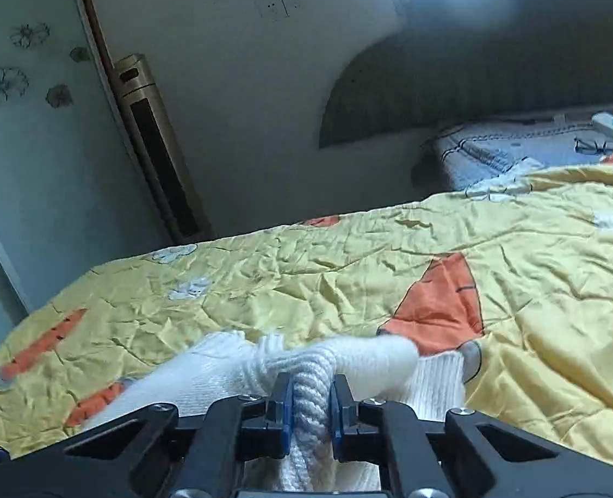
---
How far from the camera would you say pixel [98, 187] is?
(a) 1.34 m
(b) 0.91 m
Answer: a
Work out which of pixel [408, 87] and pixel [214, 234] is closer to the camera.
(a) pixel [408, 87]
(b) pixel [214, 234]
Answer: a
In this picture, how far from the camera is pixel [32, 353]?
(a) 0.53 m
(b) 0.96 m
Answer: a
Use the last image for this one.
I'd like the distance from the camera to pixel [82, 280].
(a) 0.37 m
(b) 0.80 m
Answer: b
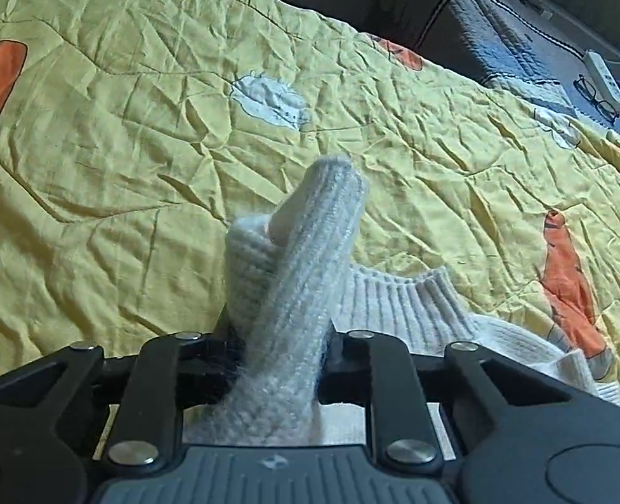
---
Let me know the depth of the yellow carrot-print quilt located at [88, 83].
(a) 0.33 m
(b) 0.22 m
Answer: a
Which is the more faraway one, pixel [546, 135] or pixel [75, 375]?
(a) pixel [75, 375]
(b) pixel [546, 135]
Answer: b
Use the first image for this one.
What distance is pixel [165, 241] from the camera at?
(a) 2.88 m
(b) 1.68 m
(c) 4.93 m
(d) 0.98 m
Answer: b
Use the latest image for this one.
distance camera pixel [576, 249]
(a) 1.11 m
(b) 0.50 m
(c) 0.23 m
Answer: b
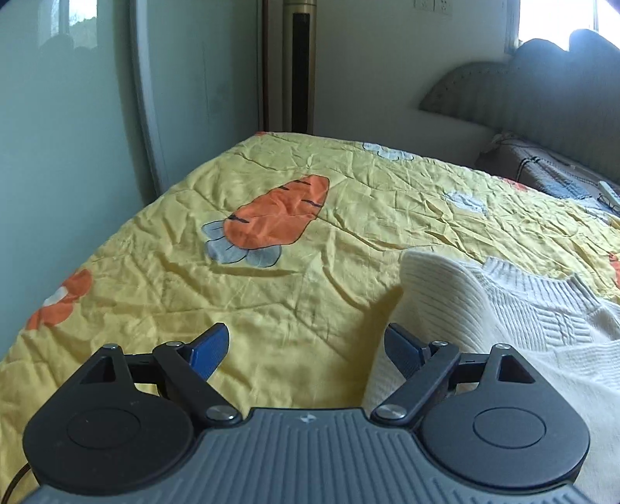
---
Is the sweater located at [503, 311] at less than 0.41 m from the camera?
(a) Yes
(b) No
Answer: a
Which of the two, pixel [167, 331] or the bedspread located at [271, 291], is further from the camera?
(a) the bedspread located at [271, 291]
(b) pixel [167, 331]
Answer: a
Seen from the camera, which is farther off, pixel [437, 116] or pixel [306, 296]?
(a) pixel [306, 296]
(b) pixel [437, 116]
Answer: b
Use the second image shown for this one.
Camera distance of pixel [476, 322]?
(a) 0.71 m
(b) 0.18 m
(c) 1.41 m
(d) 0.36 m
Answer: d
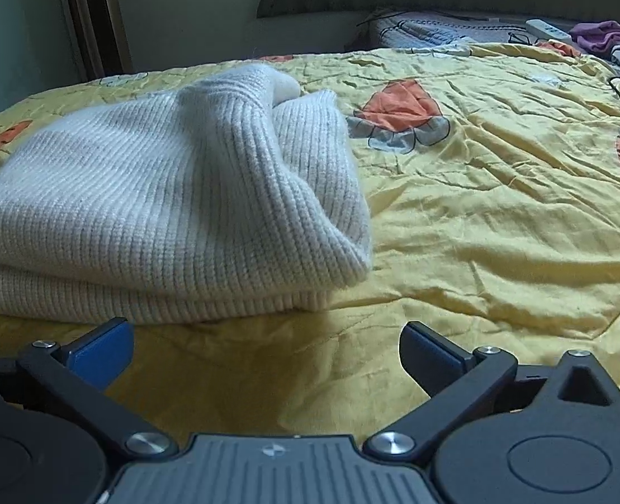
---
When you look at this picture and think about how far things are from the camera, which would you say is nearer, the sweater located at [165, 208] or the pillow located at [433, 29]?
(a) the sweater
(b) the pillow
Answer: a
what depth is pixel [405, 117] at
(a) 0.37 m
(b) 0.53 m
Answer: a
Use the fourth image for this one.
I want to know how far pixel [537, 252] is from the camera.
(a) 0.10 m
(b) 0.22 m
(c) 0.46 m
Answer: b
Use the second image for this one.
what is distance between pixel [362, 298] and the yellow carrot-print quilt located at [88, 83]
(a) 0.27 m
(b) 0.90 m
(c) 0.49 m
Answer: a
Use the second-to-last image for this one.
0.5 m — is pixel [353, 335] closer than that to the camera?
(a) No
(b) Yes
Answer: b
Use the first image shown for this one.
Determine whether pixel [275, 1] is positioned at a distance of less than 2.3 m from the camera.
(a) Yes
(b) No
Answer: a
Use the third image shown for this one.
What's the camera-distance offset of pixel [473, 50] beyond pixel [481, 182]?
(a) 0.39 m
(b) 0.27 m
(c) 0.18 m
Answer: a
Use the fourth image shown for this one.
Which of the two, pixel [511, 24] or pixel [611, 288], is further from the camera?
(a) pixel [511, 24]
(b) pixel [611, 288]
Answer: a
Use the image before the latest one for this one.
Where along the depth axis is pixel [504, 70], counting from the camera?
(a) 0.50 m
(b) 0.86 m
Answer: b
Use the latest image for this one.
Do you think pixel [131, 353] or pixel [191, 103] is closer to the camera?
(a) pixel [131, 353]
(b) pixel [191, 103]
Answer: a
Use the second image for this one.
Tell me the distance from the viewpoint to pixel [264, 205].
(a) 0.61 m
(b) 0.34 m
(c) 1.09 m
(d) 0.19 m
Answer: b
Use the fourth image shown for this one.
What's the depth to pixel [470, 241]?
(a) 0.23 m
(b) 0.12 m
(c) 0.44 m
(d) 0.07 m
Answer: a
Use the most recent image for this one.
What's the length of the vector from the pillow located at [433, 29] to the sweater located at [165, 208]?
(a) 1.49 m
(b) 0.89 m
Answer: b
